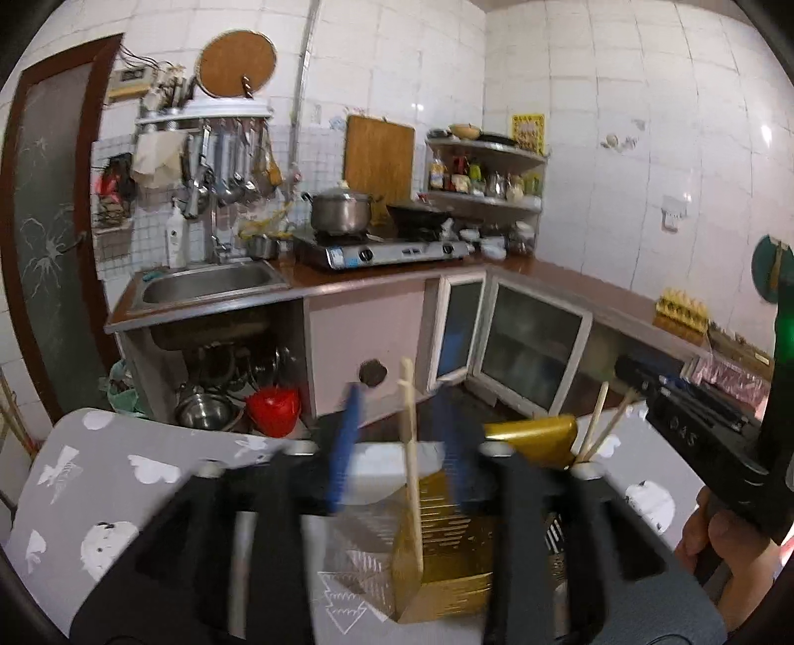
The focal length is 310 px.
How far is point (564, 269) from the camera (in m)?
1.58
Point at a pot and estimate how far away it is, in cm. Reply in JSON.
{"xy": [343, 213], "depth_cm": 107.4}
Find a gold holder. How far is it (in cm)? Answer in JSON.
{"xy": [447, 576], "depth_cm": 19.9}
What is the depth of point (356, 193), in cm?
107.6
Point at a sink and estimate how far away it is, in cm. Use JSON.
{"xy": [209, 283], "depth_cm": 87.7}
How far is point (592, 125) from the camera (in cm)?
124.5
